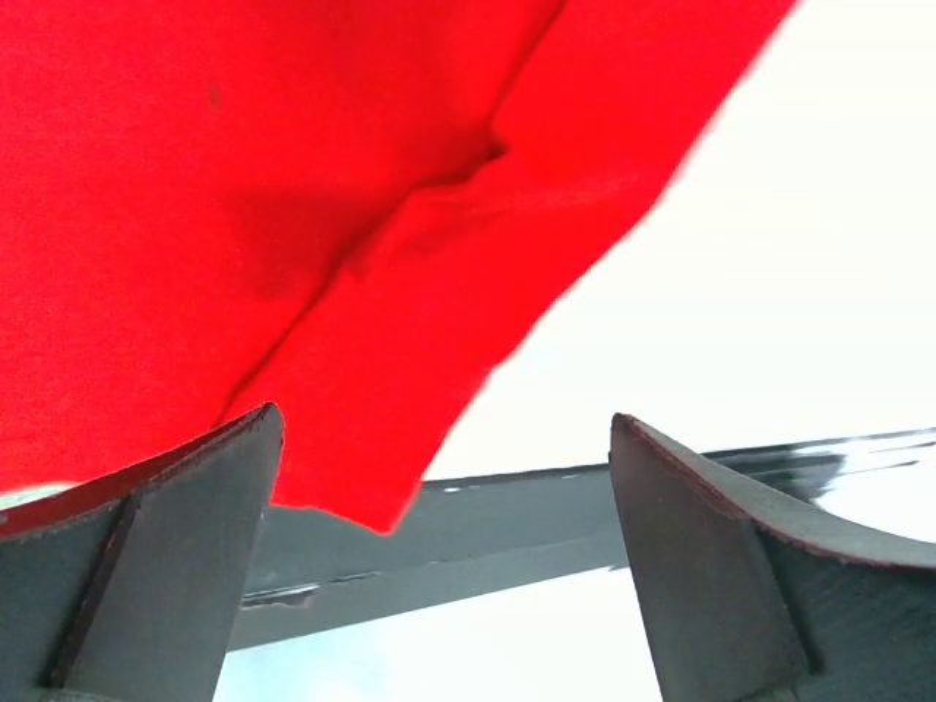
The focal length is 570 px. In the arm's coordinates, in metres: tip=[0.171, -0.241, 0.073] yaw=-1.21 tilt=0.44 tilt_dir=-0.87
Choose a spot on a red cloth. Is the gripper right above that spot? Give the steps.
Red cloth: pixel (316, 208)
Going straight down, the gripper lands at: (374, 292)
Offset right in the picture ≈ -0.013 m
Offset up in the picture ≈ 0.032 m
Picture right, in the arm's axes = (cos(yaw), sin(yaw)) = (cos(-1.21), sin(-1.21)) = (0.353, -0.936)
Picture up, in the arm's axes = (-sin(yaw), cos(yaw)) = (0.936, 0.353)
Move = offset right × picture right + offset up × picture up = -0.013 × (0.353, -0.936) + 0.032 × (0.936, 0.353) = (0.025, 0.023) m
Target = tip + move = (0.171, -0.241) + (0.025, 0.023) = (0.196, -0.218) m
Length of the move = √(0.025² + 0.023²) = 0.034 m
Lined up (within 0.02 m)? 0.034 ≥ 0.02, so no
